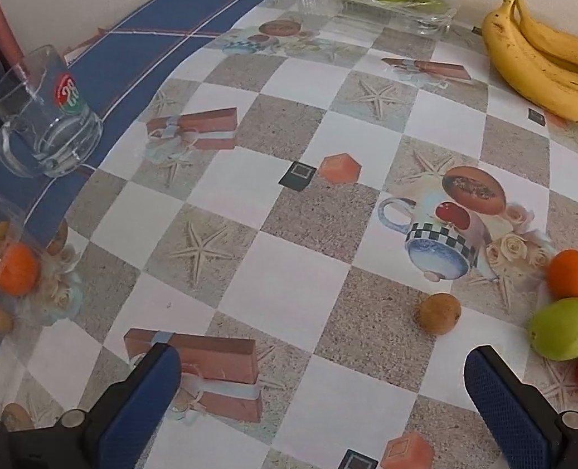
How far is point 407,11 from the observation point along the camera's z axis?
0.27m

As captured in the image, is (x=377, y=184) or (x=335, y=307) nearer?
(x=335, y=307)

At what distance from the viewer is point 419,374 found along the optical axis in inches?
6.89

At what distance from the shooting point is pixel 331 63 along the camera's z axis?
0.999 ft

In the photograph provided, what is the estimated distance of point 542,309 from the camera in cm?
16.2

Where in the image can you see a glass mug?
(47, 115)

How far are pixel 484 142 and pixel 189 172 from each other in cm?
24.2

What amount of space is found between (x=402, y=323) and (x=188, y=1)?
55.6cm

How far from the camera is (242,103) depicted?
0.948ft

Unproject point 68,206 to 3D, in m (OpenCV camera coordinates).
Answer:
(-0.203, -0.027, 0.268)

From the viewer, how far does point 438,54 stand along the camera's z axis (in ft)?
1.02

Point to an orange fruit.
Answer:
(16, 269)

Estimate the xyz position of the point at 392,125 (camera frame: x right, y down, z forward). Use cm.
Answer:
(8.3, -9.0, 26.1)

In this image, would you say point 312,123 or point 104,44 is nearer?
point 312,123

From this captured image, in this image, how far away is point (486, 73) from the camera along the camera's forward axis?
0.959 feet

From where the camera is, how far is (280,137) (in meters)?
0.27

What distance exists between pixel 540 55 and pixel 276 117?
29.7 cm

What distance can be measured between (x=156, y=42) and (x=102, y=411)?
1.503 ft

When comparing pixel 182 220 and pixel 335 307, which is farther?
pixel 182 220
